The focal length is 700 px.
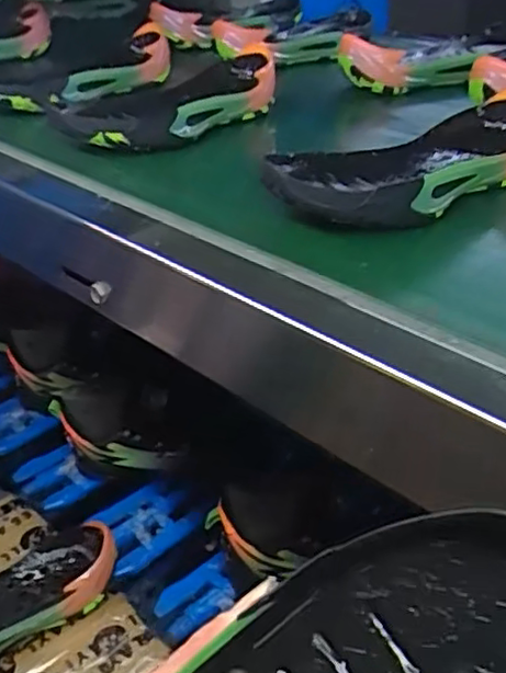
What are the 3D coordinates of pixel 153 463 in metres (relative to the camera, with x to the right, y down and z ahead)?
(-0.117, 0.149, 0.830)

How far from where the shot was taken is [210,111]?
26.48 inches

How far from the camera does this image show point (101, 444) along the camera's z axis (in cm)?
82.4

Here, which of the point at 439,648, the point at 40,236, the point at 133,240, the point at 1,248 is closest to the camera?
the point at 439,648

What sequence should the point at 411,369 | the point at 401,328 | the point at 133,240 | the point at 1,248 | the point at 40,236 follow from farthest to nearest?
the point at 1,248 > the point at 40,236 > the point at 133,240 > the point at 401,328 > the point at 411,369

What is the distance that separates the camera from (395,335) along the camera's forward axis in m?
0.374

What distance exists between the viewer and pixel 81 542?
2.315ft

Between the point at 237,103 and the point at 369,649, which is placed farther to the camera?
the point at 237,103

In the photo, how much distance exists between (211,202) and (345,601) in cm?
37.5

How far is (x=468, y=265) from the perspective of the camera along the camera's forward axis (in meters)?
0.447

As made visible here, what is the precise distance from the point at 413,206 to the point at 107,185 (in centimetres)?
24.9

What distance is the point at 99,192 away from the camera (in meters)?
0.564

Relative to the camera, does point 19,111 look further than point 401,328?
Yes

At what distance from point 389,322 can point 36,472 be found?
61.7 cm

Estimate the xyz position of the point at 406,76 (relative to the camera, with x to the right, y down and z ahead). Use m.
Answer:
(0.167, -0.283, 0.762)

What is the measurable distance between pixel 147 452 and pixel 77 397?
105mm

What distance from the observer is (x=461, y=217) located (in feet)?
1.677

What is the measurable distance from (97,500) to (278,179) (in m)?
0.526

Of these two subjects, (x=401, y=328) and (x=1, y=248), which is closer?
(x=401, y=328)

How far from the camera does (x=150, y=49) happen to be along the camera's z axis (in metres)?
0.834

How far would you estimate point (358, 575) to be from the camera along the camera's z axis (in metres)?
0.228

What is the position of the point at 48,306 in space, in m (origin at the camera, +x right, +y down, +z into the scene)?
(-0.263, -0.039, 0.921)

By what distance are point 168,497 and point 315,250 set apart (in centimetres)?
45.6
